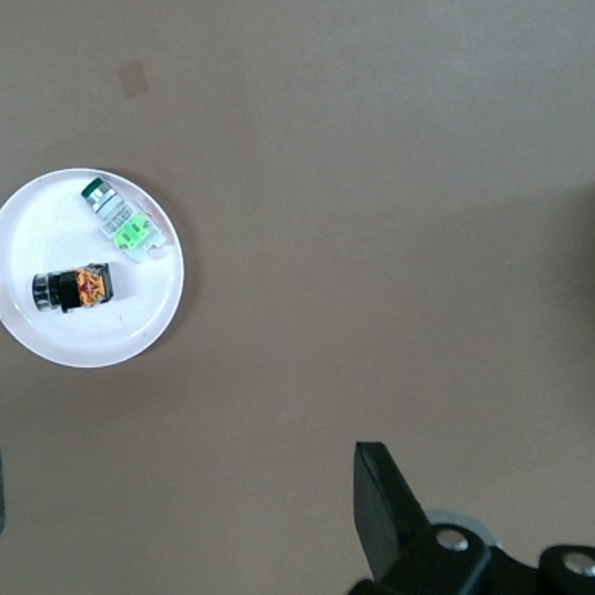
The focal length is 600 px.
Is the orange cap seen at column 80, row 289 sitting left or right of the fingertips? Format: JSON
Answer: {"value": "left"}
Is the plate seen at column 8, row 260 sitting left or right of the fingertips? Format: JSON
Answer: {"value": "left"}
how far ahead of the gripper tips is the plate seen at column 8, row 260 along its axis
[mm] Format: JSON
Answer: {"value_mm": 396}
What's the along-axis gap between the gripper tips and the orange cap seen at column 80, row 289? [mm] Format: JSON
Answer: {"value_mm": 367}
